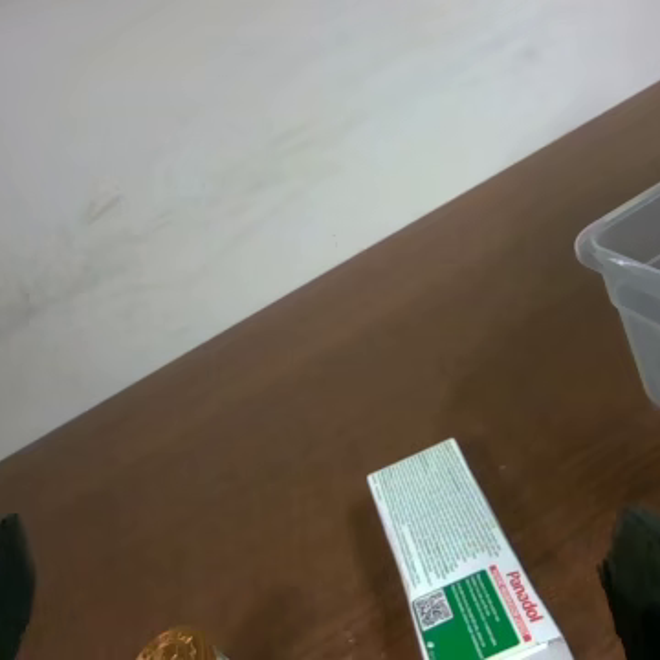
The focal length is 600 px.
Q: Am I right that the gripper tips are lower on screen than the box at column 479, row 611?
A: No.
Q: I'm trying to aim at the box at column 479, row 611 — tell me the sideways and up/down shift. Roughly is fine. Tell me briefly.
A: Correction is 0.06 metres right and 0.13 metres down.
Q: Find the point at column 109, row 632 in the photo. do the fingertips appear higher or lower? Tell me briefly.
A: The fingertips are higher in the photo.
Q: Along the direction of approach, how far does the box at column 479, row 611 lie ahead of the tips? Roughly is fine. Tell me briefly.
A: About 0.09 metres, forward only.
